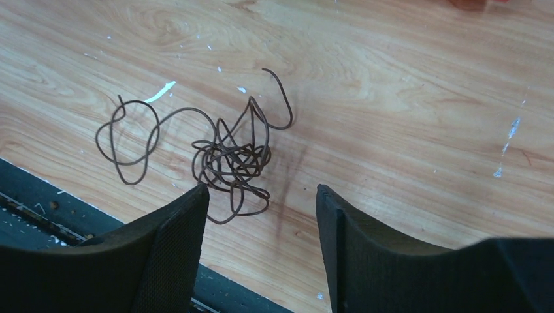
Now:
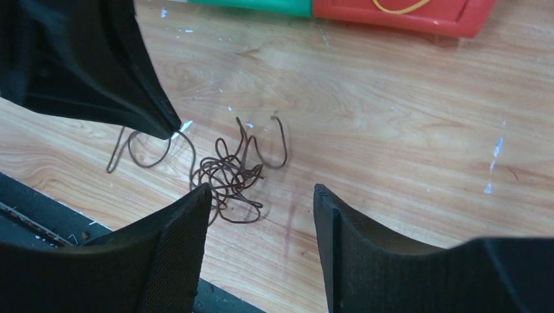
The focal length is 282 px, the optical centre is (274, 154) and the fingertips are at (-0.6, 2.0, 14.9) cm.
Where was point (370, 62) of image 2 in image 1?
[383, 24]
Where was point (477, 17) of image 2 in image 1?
out of view
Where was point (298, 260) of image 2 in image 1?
[292, 240]
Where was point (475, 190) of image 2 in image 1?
[485, 173]
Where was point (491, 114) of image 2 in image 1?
[511, 91]
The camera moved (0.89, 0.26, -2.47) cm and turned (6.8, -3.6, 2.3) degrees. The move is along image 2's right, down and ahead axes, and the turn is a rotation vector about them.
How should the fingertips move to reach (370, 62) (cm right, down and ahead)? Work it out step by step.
Same point in image 1: (383, 24)
Lens distortion: small
With the camera's turn undone = (383, 24) rotated by (-6.8, 3.6, -2.3) degrees = (394, 56)
Parallax in x = 394 - 370 = 24 px
Pixels from centre = 394 - 274 = 120 px
Depth = (focal length * move right - pixels from centre * move ahead) / parallax = (282 * 0.89 - 120 * (-2.47)) / 24 = (250.98 - (-296.4)) / 24 = 547.38 / 24 = 22.8 cm
Right of the camera ~ 7.8 cm
Down from the camera ~ -7.6 cm
Offset = (right, down, depth) - fingertips = (7.8, -7.6, 22.8) - (-0.6, 2.0, 14.9) = (8.4, -9.6, 7.9) cm
Is that point where the fingertips would close? no
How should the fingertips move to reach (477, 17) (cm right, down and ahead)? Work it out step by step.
Same point in image 1: out of view, so can't triangulate
Depth ~ 18.5 cm
Right of the camera ~ 13.5 cm
Down from the camera ~ -9.1 cm
Offset = (right, down, depth) - fingertips = (13.5, -9.1, 18.5) - (-0.6, 2.0, 14.9) = (14.1, -11.1, 3.6) cm
Is that point where the fingertips would close? no
